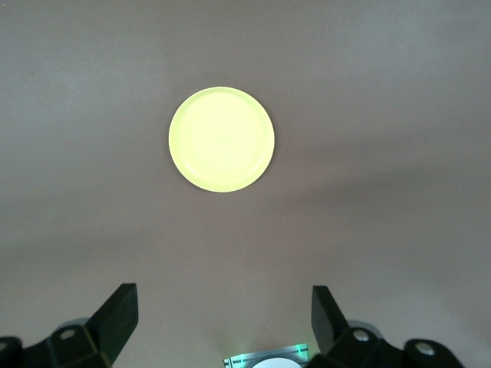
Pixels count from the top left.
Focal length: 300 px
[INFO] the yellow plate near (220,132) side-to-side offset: Left: 33 mm.
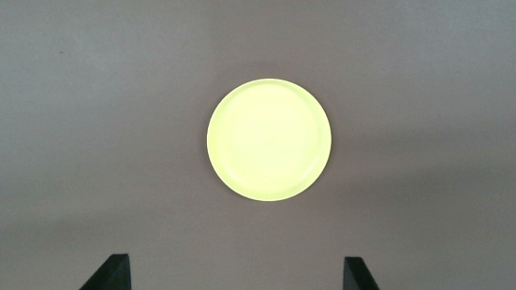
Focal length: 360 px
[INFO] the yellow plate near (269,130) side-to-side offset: Right: 21 mm.
